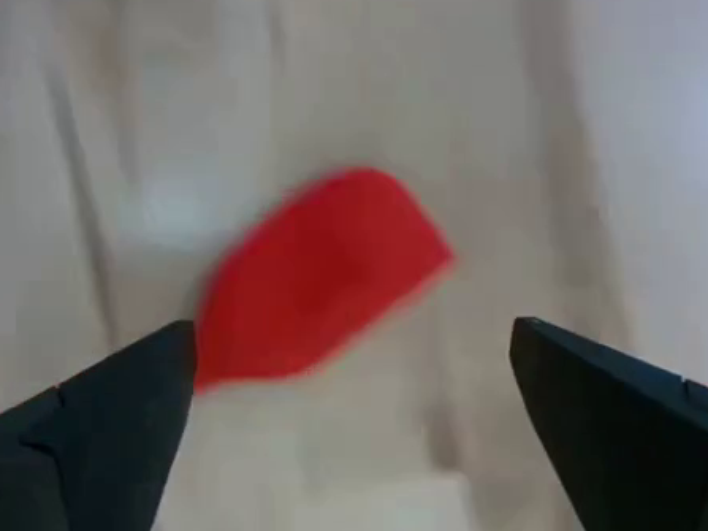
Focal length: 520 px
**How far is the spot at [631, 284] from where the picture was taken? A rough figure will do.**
15 centimeters

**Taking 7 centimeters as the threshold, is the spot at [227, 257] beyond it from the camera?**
yes

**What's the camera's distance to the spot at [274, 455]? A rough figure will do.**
14 centimeters

